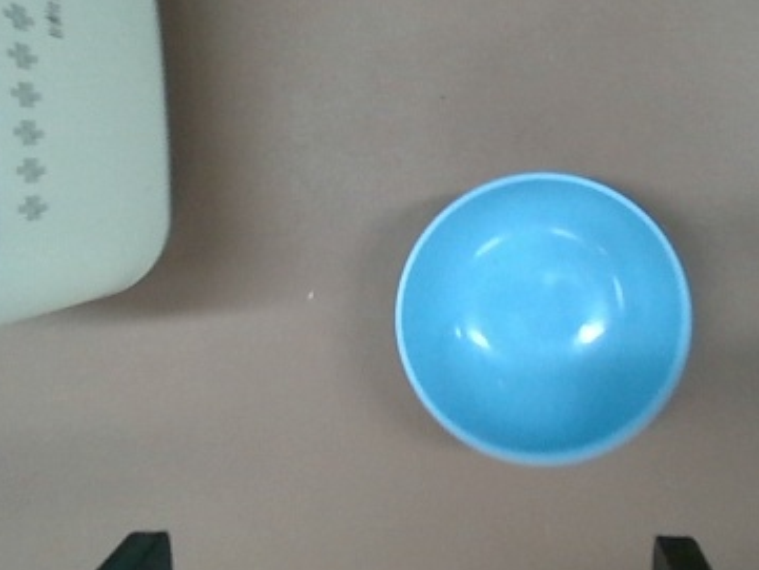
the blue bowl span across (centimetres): 13.9
